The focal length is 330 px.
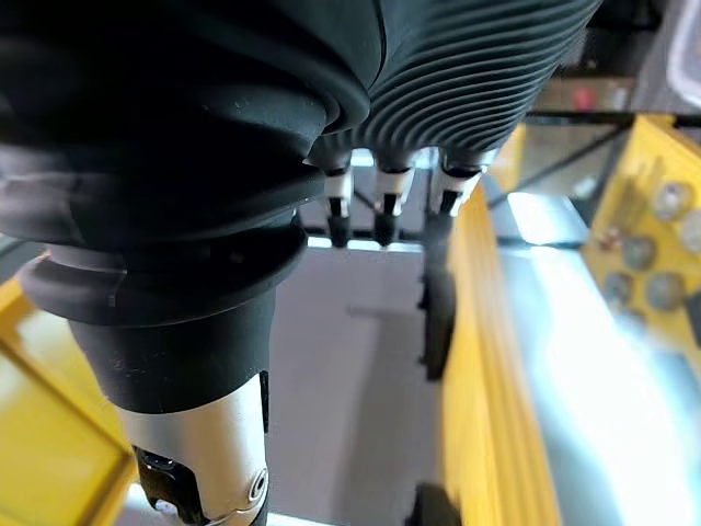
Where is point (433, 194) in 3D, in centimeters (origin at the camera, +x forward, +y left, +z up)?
(17.3, -4.8, 4.3)

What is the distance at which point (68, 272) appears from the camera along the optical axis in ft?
0.19

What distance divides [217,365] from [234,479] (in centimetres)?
3.9

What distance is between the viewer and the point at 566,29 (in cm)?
6.7

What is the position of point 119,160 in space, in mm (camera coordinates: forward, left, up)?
(47, 32, 17)

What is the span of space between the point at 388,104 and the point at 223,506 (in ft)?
0.39

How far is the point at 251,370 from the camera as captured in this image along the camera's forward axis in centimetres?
8.1

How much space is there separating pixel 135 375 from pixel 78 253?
0.03 meters

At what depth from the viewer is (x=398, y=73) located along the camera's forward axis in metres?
0.08

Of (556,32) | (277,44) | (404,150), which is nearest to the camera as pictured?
(277,44)

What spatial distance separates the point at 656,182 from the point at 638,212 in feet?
0.24

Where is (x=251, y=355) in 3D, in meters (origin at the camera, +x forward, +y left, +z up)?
(0.079, 0.022, -0.019)

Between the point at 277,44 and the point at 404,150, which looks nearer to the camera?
the point at 277,44

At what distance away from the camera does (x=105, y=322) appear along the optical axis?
0.06 meters

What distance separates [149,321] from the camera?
5.8 centimetres

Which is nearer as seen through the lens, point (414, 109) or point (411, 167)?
point (414, 109)

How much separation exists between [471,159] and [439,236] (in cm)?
7.3

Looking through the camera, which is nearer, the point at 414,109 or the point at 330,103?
the point at 330,103

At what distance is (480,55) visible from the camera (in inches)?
2.90

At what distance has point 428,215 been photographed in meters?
0.18

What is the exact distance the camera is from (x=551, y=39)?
7.0 cm

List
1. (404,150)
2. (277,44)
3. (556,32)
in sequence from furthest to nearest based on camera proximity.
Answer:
(404,150), (556,32), (277,44)

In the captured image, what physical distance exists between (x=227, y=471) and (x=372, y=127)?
0.347 feet
